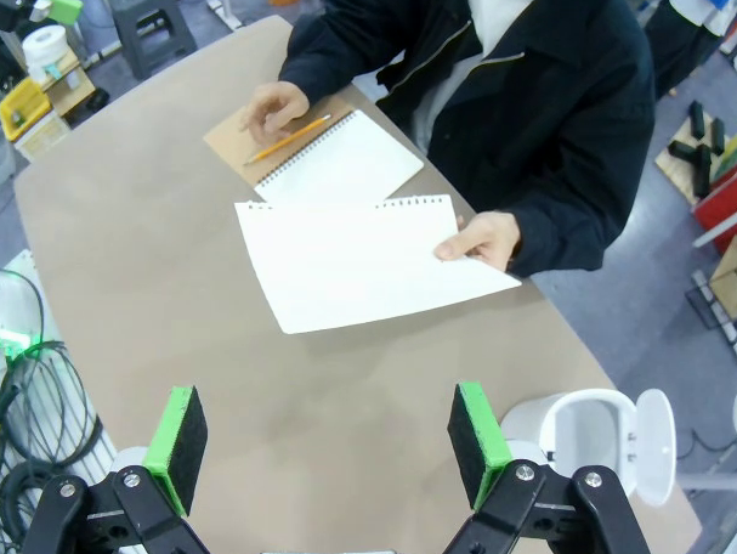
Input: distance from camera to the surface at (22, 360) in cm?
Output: 61.8 cm
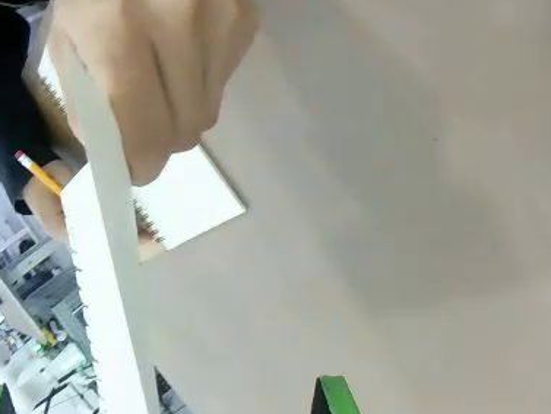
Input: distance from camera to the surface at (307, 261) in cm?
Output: 34.7 cm
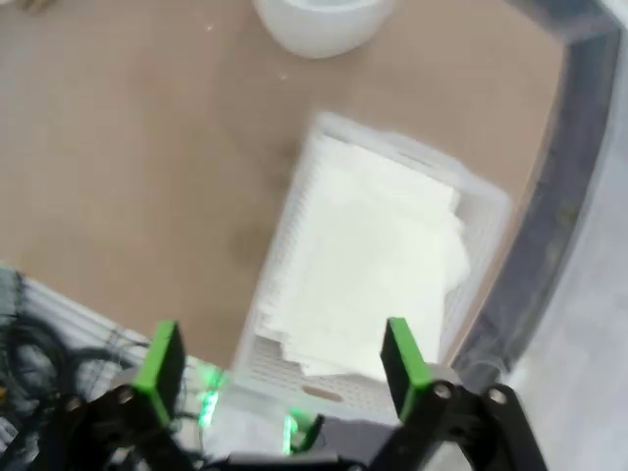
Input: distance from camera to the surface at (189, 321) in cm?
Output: 41.6 cm
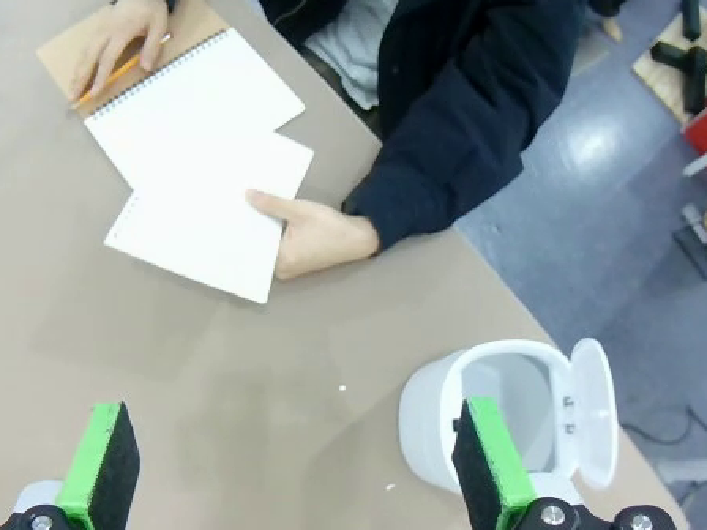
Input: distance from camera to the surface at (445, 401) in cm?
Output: 44.1 cm
